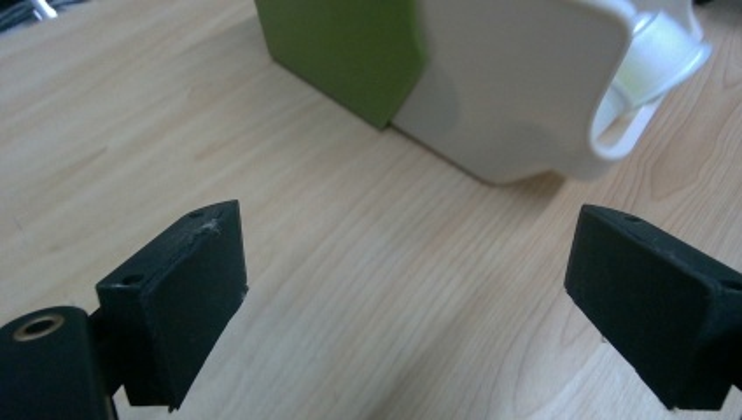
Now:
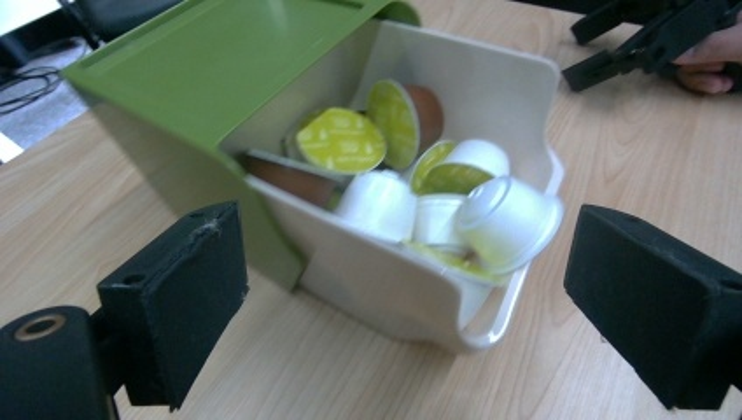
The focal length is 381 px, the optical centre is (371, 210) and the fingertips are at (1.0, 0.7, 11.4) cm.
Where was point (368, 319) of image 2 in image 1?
[461, 159]
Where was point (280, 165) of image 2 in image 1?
out of view
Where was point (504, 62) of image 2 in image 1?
out of view
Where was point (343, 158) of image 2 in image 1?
out of view
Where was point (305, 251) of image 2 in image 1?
[426, 52]
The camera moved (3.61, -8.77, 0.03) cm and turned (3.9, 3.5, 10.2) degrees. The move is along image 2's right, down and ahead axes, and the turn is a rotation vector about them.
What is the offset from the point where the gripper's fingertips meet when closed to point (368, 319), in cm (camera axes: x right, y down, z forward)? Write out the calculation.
In image 1: (461, 159)
Lens distortion: small
Corrected for the turn = (461, 159) rotated by (-3.9, -3.5, -10.2) degrees = (428, 173)
Parallax in y = 173 - 319 = -146 px
Pixels from centre = 173 - 210 = -37 px
Depth = (focal length × move down - pixels from centre × move ahead) / parallax = (381 × (-8.77) - (-37) × 0.03) / (-146) = (-3341.37 - (-1.11)) / (-146) = -3340.26 / (-146) = 22.9 cm
Right of the camera = (x - centre x) × depth / focal length = (368 - 371) × 22.9 / 381 = -0.2 cm
Down from the camera = (y - centre y) × depth / focal length = (319 - 210) × 22.9 / 381 = 6.6 cm
From the fingertips = (right, down, depth) - fingertips = (-0.2, 6.6, 22.9) - (1.0, 0.7, 11.4) = (-1.2, 5.9, 11.5) cm
Between the fingers? no
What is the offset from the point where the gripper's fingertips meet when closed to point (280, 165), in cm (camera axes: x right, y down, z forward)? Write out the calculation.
In image 1: out of view, so can't triangulate
Depth ≈ 17.5 cm
Right of the camera = (x - centre x) × depth / focal length = (280 - 371) × 17.5 / 381 = -4.2 cm
Down from the camera = (y - centre y) × depth / focal length = (165 - 210) × 17.5 / 381 = -2.1 cm
From the fingertips = (right, down, depth) - fingertips = (-4.2, -2.1, 17.5) - (1.0, 0.7, 11.4) = (-5.2, -2.8, 6.1) cm
Between the fingers? no
